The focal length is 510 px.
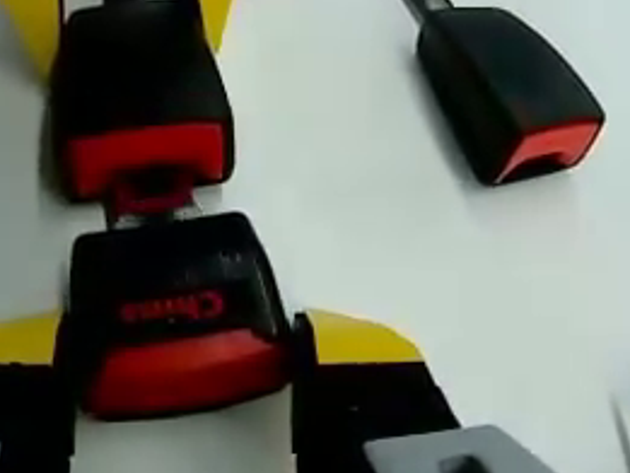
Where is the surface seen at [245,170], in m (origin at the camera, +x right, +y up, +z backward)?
(-0.023, 0.022, -0.166)

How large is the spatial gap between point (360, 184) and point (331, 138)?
0.068ft

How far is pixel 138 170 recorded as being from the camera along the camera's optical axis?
0.454 ft

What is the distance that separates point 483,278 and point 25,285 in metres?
0.14

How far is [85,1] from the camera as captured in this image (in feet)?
0.62

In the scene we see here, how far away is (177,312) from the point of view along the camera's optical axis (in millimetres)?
111

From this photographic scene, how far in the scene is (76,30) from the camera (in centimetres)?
14.7

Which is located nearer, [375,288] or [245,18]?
[375,288]

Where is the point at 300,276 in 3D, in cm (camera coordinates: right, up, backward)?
(-0.4, -1.2, -15.3)

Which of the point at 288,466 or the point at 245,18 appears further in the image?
the point at 245,18

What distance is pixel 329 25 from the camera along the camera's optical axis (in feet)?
0.68

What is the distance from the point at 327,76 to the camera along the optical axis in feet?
0.63

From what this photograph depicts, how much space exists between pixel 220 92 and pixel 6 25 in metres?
0.12

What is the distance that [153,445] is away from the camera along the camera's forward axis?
0.399ft

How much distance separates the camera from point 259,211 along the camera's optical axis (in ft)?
0.53

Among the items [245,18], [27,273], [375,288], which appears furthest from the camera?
[245,18]

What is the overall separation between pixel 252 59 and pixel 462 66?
0.270 feet

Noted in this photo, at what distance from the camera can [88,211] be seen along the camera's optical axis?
146 mm

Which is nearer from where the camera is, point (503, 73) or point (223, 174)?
point (223, 174)

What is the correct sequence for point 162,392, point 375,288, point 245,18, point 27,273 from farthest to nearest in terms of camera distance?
1. point 245,18
2. point 375,288
3. point 27,273
4. point 162,392

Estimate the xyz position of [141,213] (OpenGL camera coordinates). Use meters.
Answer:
(-0.049, 0.006, -0.138)

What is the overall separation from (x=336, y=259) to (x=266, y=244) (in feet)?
0.07

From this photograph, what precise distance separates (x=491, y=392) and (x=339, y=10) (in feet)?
0.56
